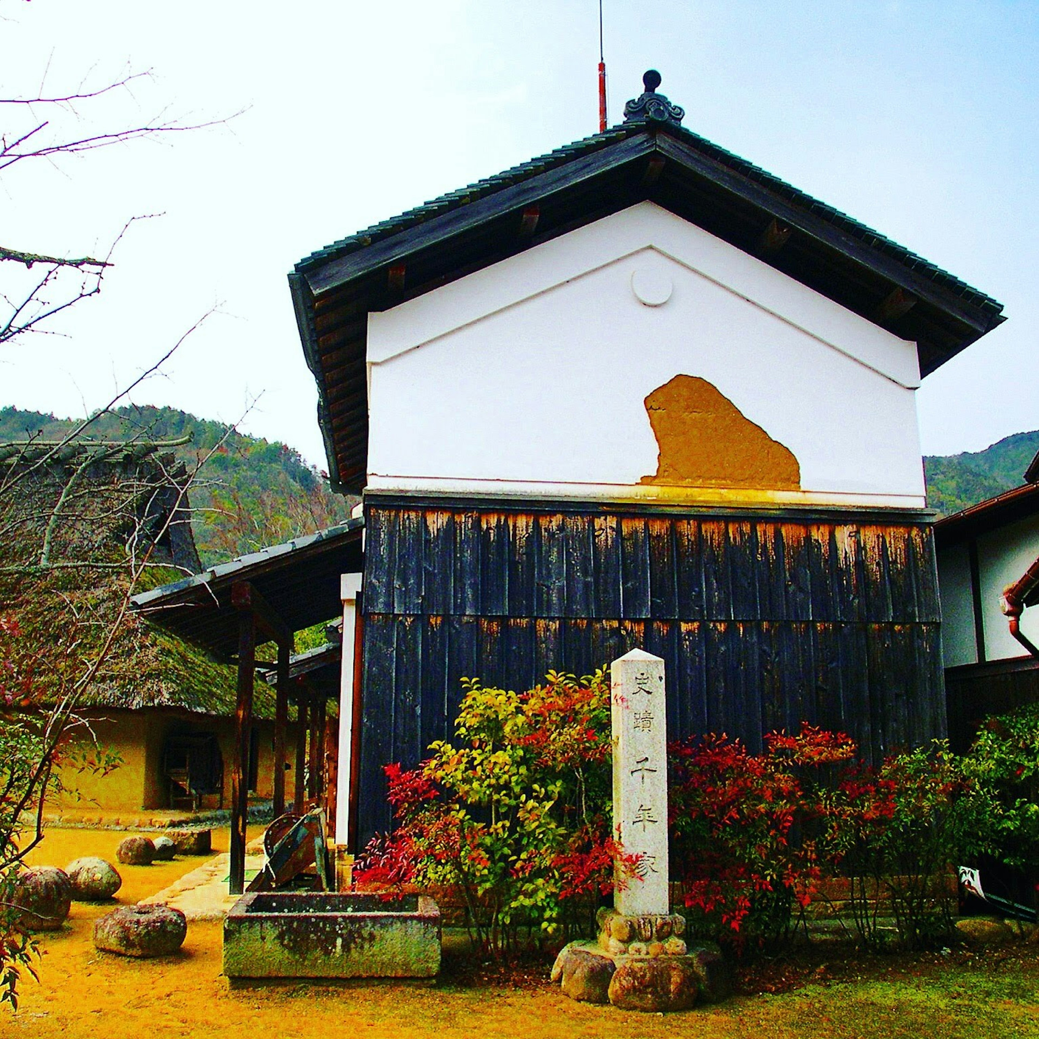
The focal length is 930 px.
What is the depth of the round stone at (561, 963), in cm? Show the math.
Endpoints: (574, 941), (552, 981)
True span ≈ 34.8 cm
Apparent span = √((574 − 552)² + (981 − 941)²) = 46 px
Depth = focal length × true span / apparent span = 930 × 34.8 / 46 = 703.6 cm
